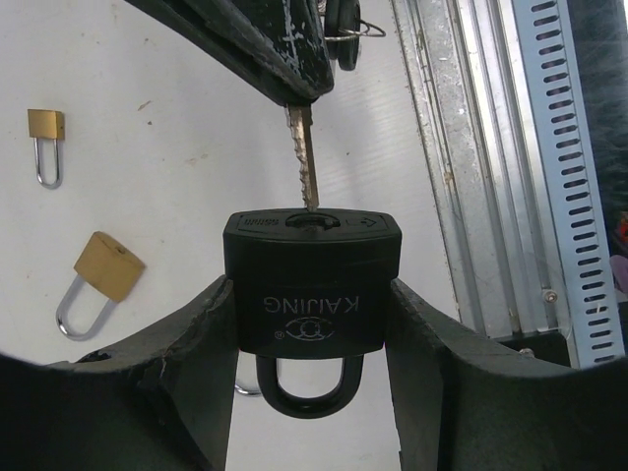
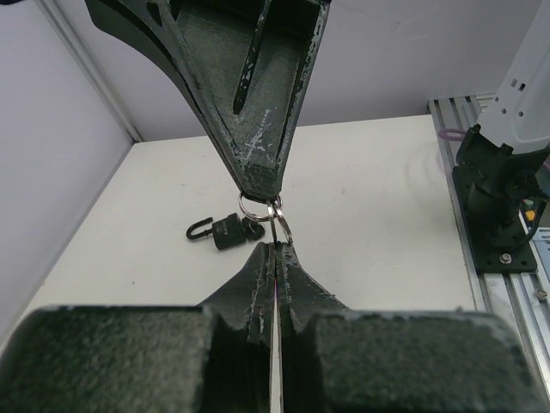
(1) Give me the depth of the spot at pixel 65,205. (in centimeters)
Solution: 69.2
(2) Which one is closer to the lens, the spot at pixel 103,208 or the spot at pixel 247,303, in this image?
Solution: spot at pixel 247,303
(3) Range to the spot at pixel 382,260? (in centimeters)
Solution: 48.4
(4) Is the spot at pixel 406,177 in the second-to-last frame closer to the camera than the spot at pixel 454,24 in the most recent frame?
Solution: Yes.
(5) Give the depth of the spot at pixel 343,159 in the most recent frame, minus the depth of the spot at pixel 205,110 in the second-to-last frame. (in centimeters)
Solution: 29.5
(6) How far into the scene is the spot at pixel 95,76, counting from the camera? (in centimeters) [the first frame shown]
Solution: 35.6
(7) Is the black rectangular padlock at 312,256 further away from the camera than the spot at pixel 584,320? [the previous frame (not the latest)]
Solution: No.
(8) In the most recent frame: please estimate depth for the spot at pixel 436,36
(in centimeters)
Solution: 61.2
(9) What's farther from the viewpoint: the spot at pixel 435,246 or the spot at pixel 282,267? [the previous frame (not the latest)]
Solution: spot at pixel 435,246
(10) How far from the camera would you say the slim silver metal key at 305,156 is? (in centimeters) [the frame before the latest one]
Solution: 12.8
